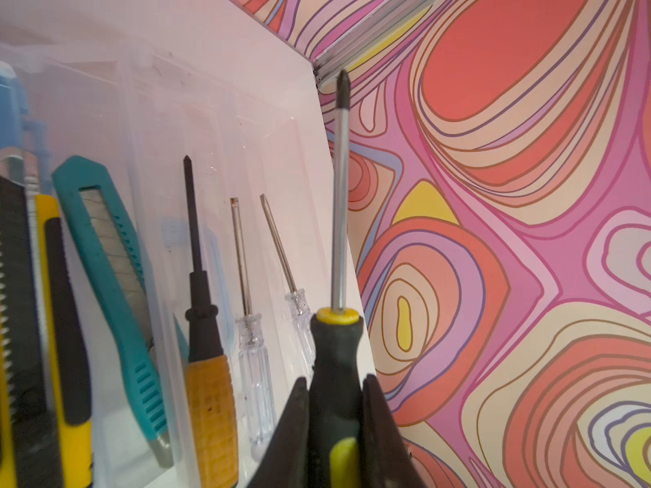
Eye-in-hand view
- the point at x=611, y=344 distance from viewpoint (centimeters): 34.3
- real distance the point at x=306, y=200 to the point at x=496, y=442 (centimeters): 46.6
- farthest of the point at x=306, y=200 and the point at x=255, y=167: point at x=306, y=200
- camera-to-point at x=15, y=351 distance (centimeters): 11.3
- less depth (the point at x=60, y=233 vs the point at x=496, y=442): point at x=60, y=233
